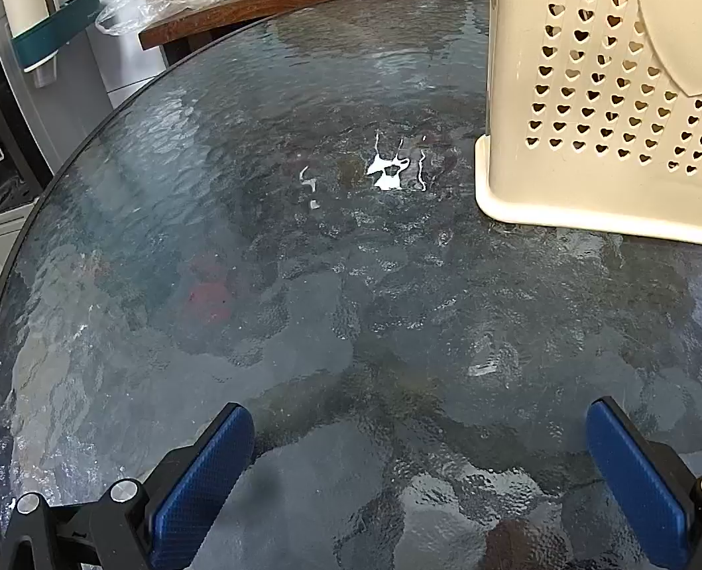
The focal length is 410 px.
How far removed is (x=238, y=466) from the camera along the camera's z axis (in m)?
0.10

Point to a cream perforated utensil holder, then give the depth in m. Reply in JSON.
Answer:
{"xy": [654, 74], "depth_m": 0.086}

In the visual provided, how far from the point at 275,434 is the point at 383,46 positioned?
0.972ft

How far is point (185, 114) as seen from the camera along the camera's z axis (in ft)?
0.87

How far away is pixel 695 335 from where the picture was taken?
10.9 centimetres

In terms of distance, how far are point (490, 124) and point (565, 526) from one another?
0.13 metres

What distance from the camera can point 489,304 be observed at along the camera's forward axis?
0.440 ft

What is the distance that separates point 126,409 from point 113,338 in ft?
0.12

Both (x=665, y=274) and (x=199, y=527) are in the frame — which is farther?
(x=665, y=274)

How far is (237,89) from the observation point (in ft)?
0.90

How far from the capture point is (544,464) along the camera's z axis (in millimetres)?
99

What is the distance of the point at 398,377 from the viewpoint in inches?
4.88

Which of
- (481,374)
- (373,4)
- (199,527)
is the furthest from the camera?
(373,4)

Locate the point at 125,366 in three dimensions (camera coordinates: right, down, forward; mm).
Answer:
(-91, 31, 142)

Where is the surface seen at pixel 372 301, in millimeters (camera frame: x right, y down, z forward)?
(7, 6, 143)

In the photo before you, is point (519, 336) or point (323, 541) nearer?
point (323, 541)

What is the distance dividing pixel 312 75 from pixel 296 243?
16.9 cm

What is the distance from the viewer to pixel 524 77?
105mm

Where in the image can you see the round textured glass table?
(290, 273)
